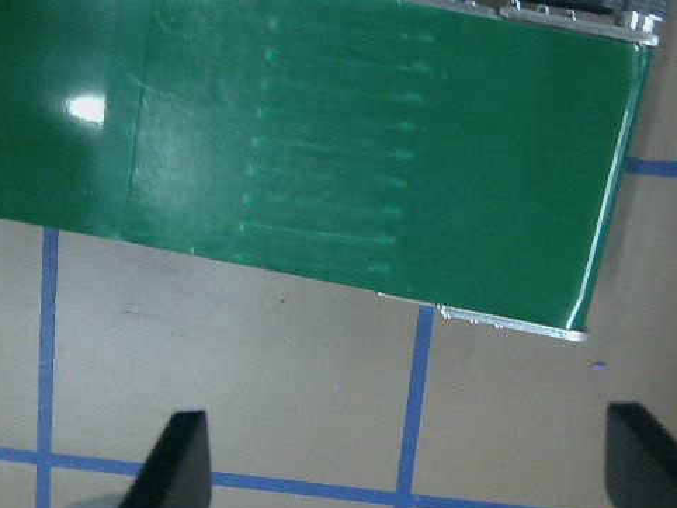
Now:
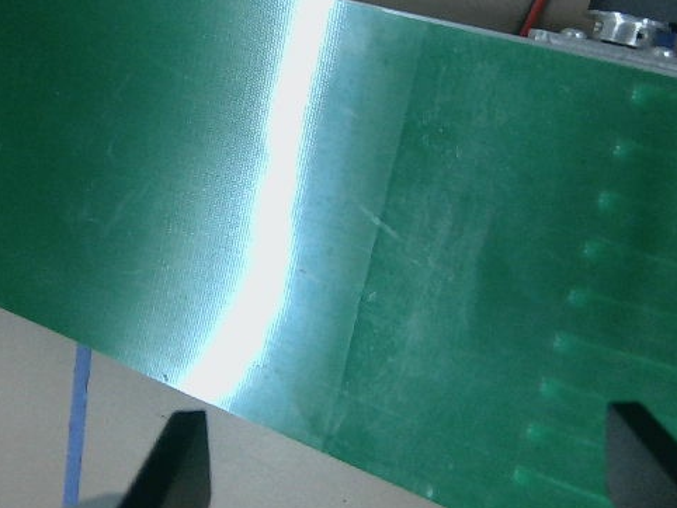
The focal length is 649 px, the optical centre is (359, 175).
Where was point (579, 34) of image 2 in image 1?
out of view
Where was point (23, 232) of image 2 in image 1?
[32, 158]
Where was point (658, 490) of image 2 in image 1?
on the gripper
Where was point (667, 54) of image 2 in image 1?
[473, 3]
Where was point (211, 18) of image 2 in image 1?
out of view
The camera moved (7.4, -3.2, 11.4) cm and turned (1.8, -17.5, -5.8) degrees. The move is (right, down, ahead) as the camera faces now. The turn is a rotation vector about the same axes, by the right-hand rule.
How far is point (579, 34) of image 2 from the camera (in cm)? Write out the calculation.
In image 1: out of view, so can't triangulate
Depth ≈ 19.1 cm
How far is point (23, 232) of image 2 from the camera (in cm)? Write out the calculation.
In image 1: (32, 158)
Lens distortion: small
Corrected for the turn = (32, 158) rotated by (-1.8, 17.5, 5.8) degrees = (255, 159)
Shift in x = 255 - 23 = 232 px
Pixels from centre = 255 - 359 = -104 px
Depth = (focal length · move right - pixels from centre · move ahead) / shift = (649 · 7.4 - (-104) · 11.4) / 232 = (4802.6 - (-1185.6)) / 232 = 5988.2 / 232 = 25.8 cm
